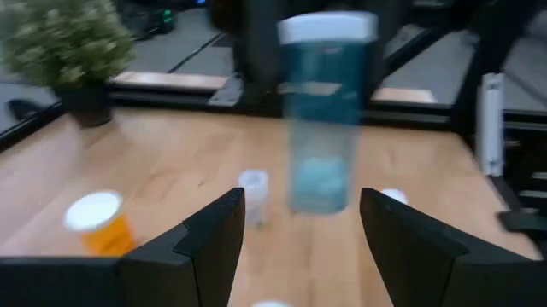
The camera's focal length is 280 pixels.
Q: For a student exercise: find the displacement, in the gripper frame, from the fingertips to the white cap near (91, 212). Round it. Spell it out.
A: left seventeen centimetres, down eight centimetres, forward twelve centimetres
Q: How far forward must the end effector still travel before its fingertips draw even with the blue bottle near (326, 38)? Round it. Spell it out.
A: one centimetre
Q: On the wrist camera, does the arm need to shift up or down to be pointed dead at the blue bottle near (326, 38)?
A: up
